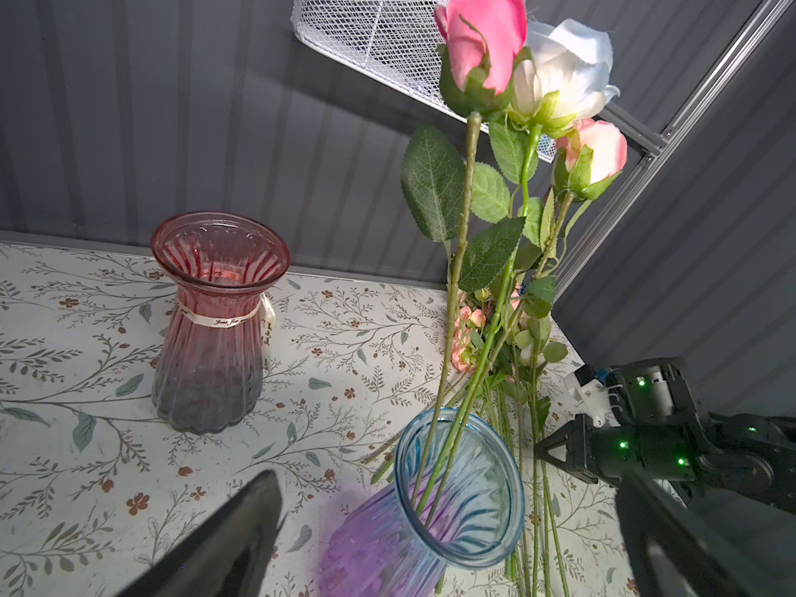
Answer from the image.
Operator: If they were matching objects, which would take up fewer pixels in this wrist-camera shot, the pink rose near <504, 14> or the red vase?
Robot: the red vase
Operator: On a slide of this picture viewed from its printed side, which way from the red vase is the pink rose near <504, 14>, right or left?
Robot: right
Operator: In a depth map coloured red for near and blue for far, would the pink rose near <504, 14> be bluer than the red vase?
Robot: no
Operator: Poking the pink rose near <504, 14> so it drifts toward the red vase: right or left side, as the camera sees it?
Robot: right
